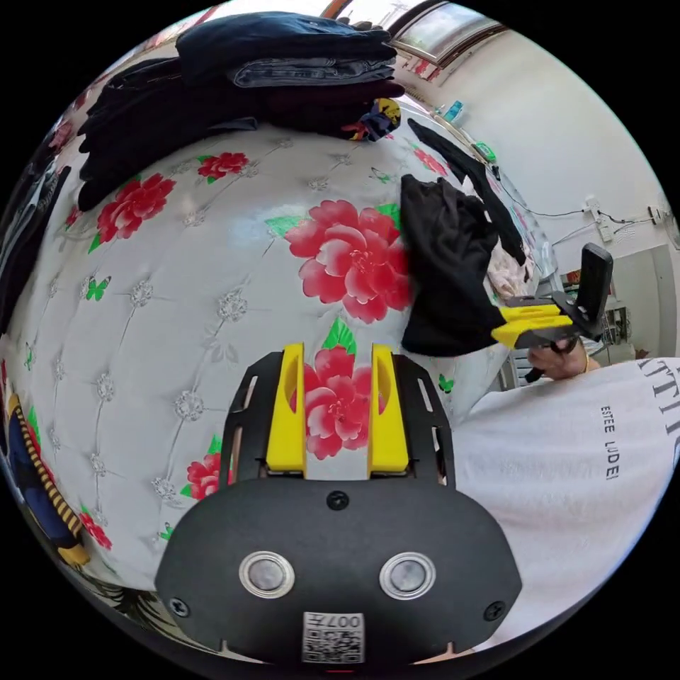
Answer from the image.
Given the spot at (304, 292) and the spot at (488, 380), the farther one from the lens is the spot at (488, 380).
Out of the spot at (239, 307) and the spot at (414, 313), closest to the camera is the spot at (239, 307).
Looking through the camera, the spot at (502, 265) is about 40.4cm away.
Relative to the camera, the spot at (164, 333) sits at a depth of 15.0cm.
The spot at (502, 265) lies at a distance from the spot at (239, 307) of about 60.2cm.
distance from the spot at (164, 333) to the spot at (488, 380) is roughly 49.6cm
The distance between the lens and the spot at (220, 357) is 17.0cm.
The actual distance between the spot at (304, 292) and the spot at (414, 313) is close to 14.9cm.
